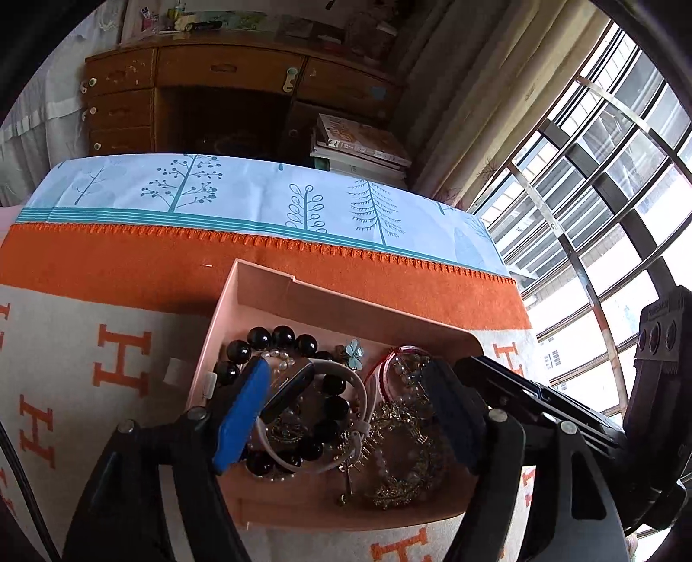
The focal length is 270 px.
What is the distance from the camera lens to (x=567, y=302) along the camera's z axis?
0.458 metres

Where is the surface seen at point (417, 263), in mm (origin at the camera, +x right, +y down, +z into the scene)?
(74, -30, 260)

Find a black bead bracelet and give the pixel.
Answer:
[281, 340]

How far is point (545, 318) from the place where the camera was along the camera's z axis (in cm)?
52.5

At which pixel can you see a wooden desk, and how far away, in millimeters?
[216, 87], 572 millimeters

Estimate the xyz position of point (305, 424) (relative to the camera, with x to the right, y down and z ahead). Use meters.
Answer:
(-0.023, 0.077, 0.141)

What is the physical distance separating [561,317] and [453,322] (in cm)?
46.3

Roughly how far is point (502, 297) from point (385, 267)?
171 mm

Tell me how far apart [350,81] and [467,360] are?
85.5 centimetres

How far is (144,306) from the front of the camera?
5.70 inches

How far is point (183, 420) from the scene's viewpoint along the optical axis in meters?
0.068

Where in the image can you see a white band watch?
(329, 376)

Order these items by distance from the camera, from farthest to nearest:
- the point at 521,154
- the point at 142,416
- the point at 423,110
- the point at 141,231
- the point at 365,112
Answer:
the point at 365,112 → the point at 423,110 → the point at 521,154 → the point at 141,231 → the point at 142,416

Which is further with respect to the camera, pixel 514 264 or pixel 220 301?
pixel 514 264

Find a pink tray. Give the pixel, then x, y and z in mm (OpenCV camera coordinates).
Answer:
(346, 303), at (1, 6, 156)

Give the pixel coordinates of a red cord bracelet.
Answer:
(389, 368)

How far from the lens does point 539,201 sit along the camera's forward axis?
1.666ft

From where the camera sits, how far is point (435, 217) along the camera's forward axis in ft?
1.072

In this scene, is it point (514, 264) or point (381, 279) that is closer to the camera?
point (381, 279)

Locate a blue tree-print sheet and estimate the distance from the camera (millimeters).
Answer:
(260,199), 233 millimeters

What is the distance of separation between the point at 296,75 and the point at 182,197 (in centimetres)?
69.1

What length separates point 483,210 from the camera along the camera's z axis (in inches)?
30.30

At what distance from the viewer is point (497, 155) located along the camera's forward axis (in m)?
0.422
